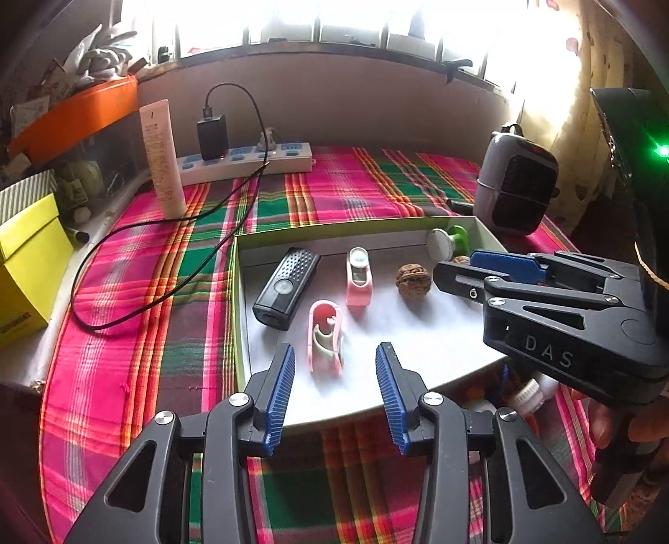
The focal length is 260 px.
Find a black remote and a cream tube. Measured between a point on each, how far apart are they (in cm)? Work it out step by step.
Black remote: at (275, 306), depth ≈ 16.4 cm
Cream tube: at (157, 125), depth ≈ 18.4 cm
Difference across the image ≈ 23.4 cm
Depth difference = 18.4 − 16.4 = 2.0 cm
Distance = √(difference across the image² + depth difference²) = √(23.4² + 2.0²) = 23.5 cm
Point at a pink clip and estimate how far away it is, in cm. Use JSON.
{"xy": [358, 273], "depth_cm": 19.5}
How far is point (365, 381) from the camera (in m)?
0.16
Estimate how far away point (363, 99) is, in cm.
42.6
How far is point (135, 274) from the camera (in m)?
0.20
